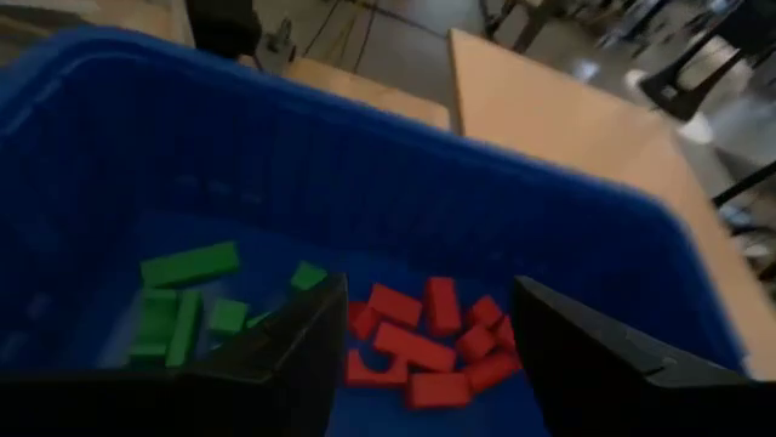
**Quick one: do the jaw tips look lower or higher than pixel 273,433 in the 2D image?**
Higher.

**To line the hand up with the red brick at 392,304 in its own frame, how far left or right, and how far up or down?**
0.1 inches to the left, 7.6 inches down.

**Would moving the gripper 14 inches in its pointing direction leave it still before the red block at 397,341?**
No.

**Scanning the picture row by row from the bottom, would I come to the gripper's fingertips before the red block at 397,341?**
No.

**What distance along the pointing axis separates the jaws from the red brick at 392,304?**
Approx. 11.4 inches.

